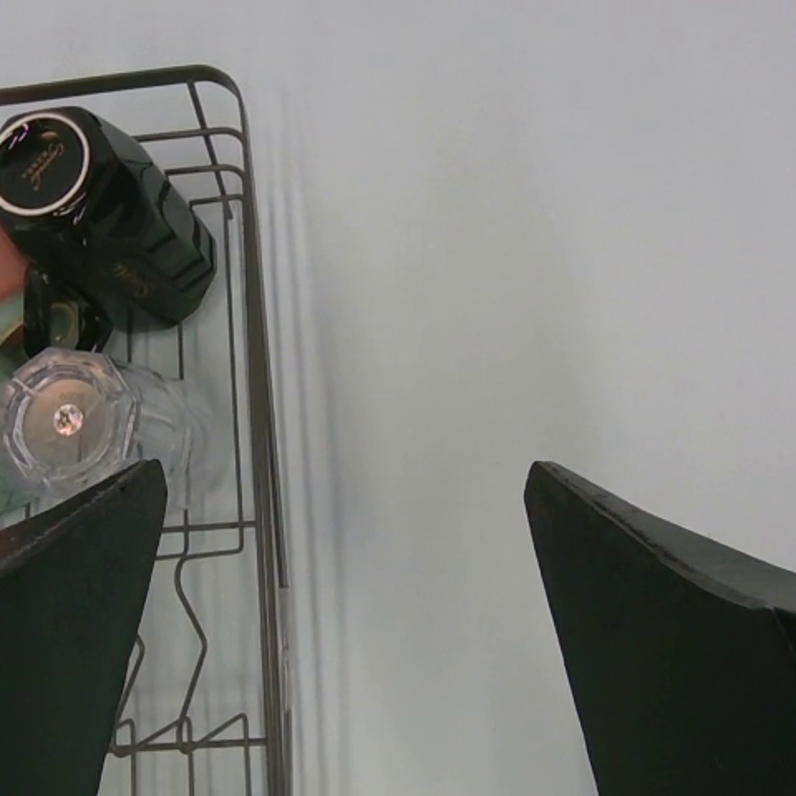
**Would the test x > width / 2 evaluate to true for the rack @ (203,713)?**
no

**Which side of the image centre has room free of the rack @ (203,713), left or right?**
right

